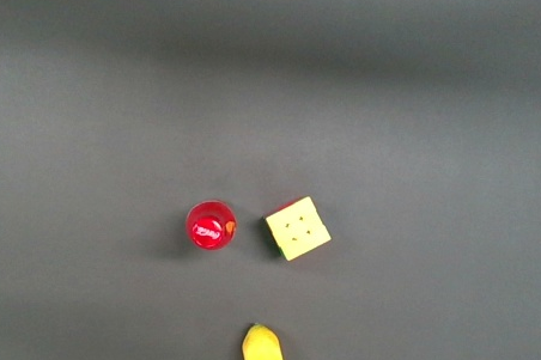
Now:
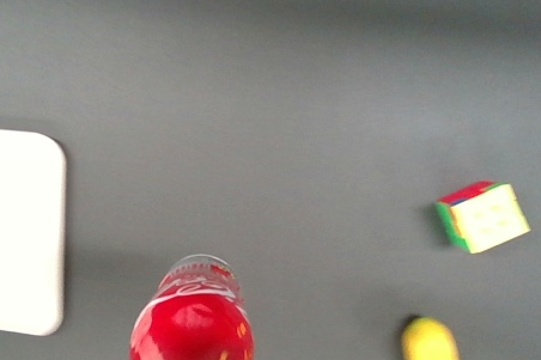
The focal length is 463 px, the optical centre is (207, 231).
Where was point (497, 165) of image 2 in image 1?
[310, 182]
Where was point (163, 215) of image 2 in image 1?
[12, 236]
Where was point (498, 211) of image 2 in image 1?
[304, 221]
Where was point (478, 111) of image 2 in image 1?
[291, 135]
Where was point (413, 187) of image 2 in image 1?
[241, 203]
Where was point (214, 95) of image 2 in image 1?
[57, 122]
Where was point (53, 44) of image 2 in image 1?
out of view
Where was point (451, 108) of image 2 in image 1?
[268, 132]
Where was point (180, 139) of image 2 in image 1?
[26, 163]
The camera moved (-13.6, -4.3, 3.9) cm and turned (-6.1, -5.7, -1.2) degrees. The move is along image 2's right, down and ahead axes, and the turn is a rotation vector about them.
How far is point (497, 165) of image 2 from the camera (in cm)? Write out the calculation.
In image 1: (310, 182)
Lens distortion: small
With the camera's turn undone = (310, 182) rotated by (6.1, 5.7, 1.2) degrees = (363, 132)
Shift in x = 363 - 497 = -134 px
Pixels from centre = 363 - 207 = 156 px
Depth = (focal length × move right - pixels from centre × move ahead) / shift = (463 × (-13.6) - 156 × 3.9) / (-134) = (-6296.8 - 608.4) / (-134) = -6905.2 / (-134) = 51.5 cm
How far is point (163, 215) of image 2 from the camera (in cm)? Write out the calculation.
In image 1: (12, 236)
Lens distortion: small
With the camera's turn undone = (12, 236) rotated by (6.1, 5.7, 1.2) degrees = (64, 184)
Shift in x = 64 - 163 = -99 px
Pixels from centre = 64 - 207 = -143 px
Depth = (focal length × move right - pixels from centre × move ahead) / shift = (463 × (-13.6) - (-143) × 3.9) / (-99) = (-6296.8 - (-557.7)) / (-99) = -5739.1 / (-99) = 58.0 cm
